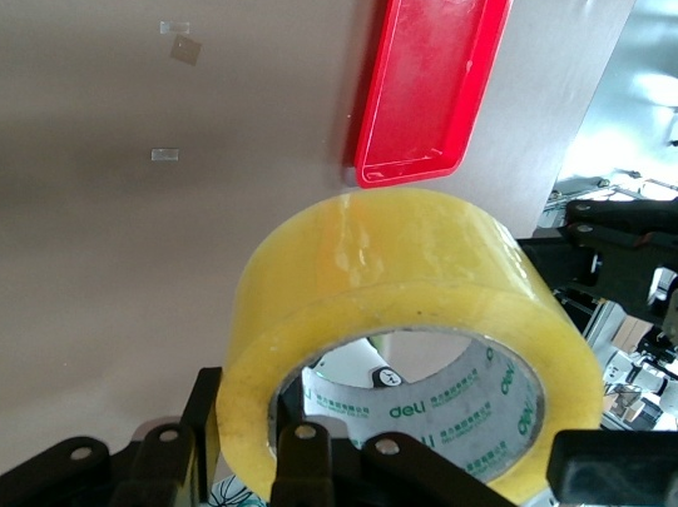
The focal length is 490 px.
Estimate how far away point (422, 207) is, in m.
0.138
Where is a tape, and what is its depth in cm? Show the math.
Location: (370, 263)
Opposite edges: (231, 340), (588, 347)
Size in pixels = sqrt((588 - 231)^2 + (347 - 340)^2) = 357 px
Physical size: about 9.3 cm
Depth = focal length * physical size / size in pixels = 490 * 9.3 / 357 = 12.8 cm
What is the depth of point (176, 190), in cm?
55.8
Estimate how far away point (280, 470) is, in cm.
10.2
